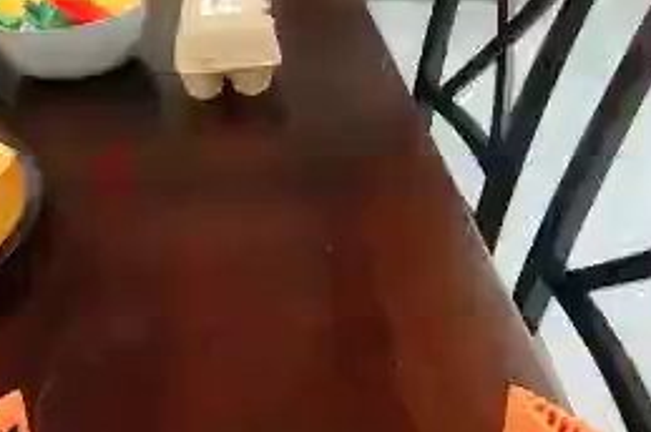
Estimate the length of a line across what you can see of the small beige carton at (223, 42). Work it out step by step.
Real size ≈ 9.3 cm
Opposite edges: (174, 42), (277, 42)
Size in pixels = 277 − 174 = 103 px
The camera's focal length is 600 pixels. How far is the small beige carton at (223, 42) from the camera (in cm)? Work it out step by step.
Depth = focal length × real size ÷ size in pixels = 600 × 9.3 ÷ 103 = 54.2 cm
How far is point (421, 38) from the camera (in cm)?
262.9
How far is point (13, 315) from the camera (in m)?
0.362
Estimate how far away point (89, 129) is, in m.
0.537
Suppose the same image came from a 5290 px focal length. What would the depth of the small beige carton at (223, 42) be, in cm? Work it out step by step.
Depth = focal length × real size ÷ size in pixels = 5290 × 9.3 ÷ 103 = 477.6 cm
